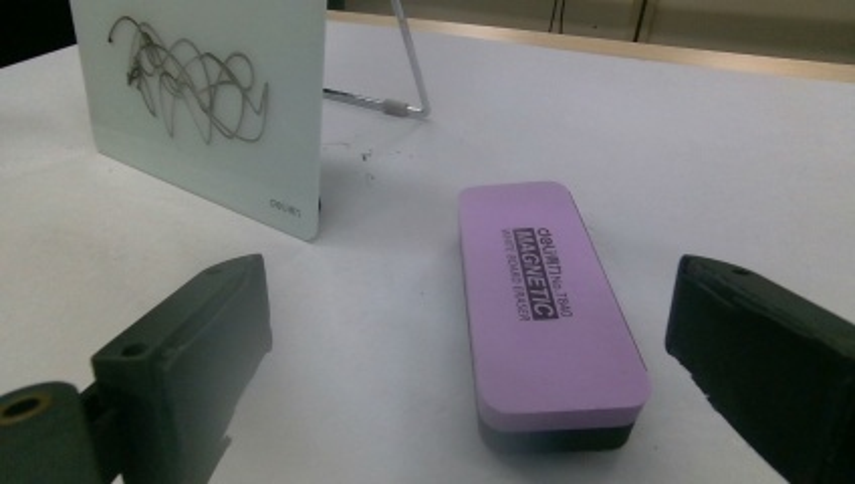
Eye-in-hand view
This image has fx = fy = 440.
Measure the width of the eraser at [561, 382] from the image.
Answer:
Just about 5.0 cm.
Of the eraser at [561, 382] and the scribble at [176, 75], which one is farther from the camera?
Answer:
I think the scribble.
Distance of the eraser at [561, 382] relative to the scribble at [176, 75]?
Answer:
They're about 24.9 cm apart.
